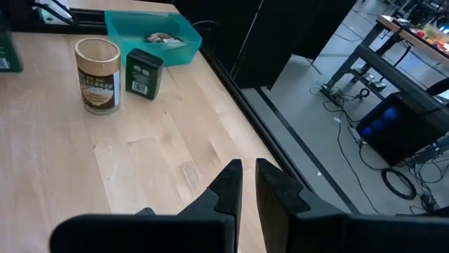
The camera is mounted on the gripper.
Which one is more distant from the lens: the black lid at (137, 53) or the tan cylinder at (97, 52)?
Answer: The black lid, by depth.
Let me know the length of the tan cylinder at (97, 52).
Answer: Estimated 4.6 inches.
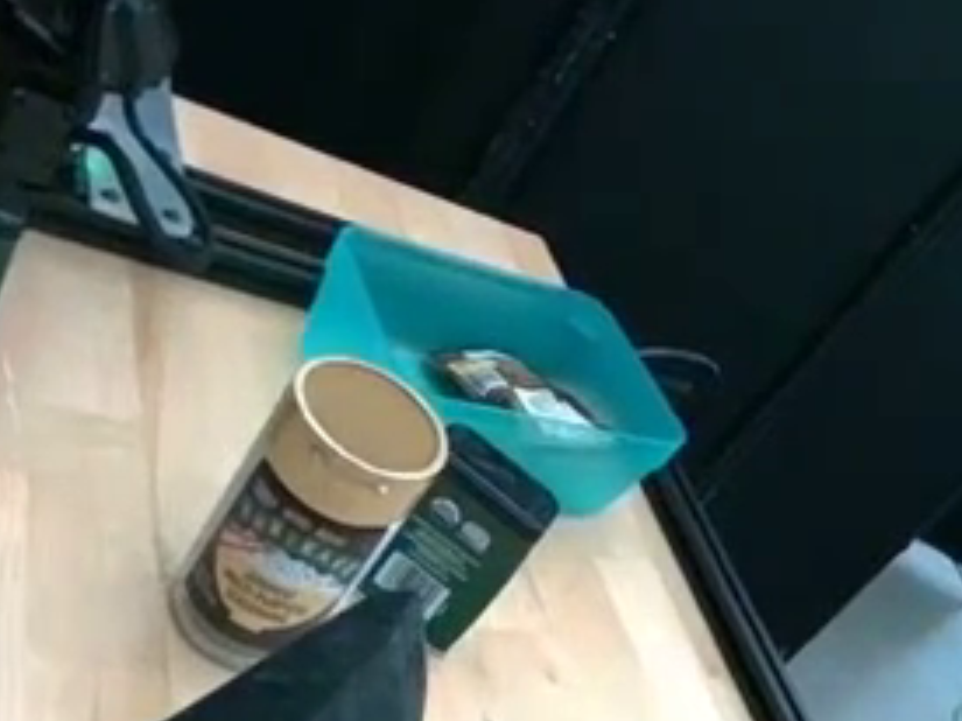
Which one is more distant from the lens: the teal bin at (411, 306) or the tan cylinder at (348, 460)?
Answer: The teal bin, by depth.
